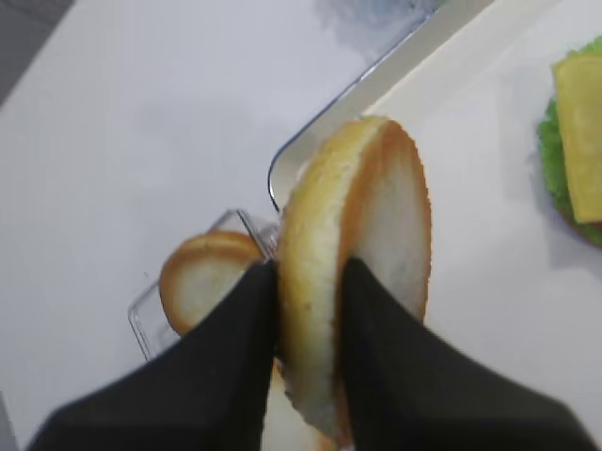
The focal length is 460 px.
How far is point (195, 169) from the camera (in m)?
0.412
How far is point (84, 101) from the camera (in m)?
0.496
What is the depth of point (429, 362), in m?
0.070
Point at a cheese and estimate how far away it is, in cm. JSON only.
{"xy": [578, 74], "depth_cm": 23.0}
